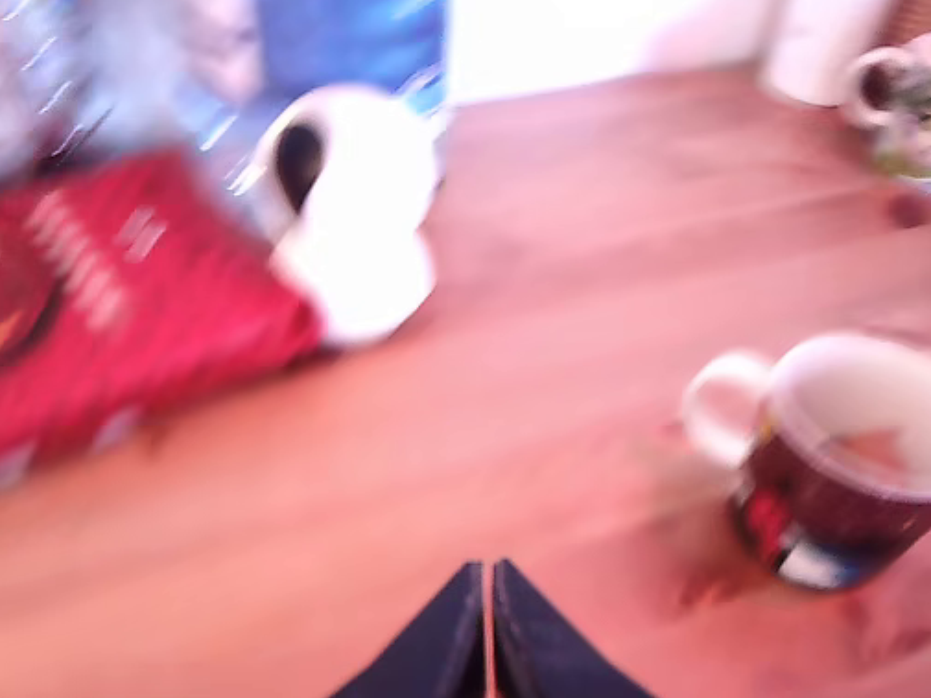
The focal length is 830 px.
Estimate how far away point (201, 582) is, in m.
0.339
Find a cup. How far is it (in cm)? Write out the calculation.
Pixel: (871, 437)
Opposite edges: (736, 516), (927, 354)
Span in pixels = sqrt((927 - 736)**2 + (516 - 354)**2) = 250 px
True span ~ 9.9 cm
Distance = focal length * true span / span in pixels = 830 * 9.9 / 250 = 32.9 cm
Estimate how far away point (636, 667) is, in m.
0.326
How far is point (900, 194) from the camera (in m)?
0.573
